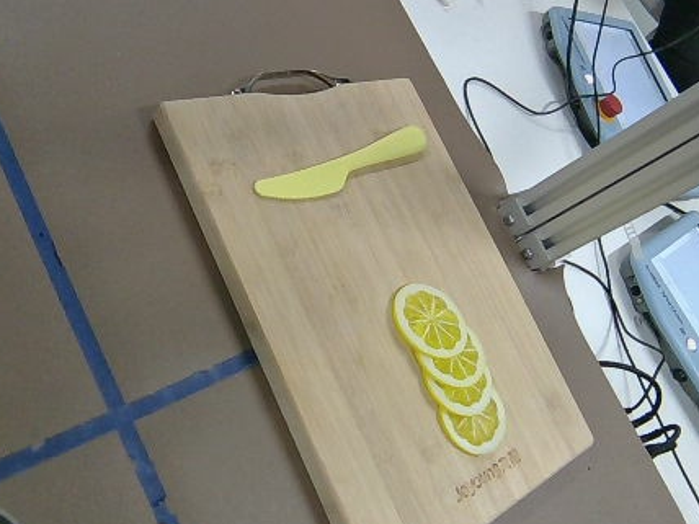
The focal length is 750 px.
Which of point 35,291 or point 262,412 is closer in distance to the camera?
point 35,291

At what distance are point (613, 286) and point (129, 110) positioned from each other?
0.623 meters

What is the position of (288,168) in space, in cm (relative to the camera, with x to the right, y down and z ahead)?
(-4.2, -6.4, 51.5)

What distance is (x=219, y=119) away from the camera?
498mm

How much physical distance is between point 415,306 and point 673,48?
3.378 ft

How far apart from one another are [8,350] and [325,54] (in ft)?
1.143

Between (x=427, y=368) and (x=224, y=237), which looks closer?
(x=224, y=237)

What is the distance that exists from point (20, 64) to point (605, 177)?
412 mm

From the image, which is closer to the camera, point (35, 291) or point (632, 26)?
point (35, 291)

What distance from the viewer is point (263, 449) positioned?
440 millimetres

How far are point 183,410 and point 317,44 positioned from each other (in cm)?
32.7

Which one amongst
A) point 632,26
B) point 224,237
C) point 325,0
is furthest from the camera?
point 632,26

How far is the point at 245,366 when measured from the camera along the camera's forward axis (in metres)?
0.455

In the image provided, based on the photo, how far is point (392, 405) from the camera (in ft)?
1.591

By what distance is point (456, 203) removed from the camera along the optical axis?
1.974 feet

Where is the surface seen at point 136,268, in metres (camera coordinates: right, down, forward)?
(-0.124, 0.004, 0.440)

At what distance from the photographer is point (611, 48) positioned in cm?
108.0

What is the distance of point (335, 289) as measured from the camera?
49.7 centimetres

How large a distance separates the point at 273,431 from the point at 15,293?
16.4 centimetres

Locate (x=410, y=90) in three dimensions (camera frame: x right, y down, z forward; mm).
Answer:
(51, -142, 625)

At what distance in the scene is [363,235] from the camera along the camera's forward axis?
53.0 cm

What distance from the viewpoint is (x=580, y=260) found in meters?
0.882

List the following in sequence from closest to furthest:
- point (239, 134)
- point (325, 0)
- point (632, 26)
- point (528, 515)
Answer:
point (239, 134)
point (528, 515)
point (325, 0)
point (632, 26)
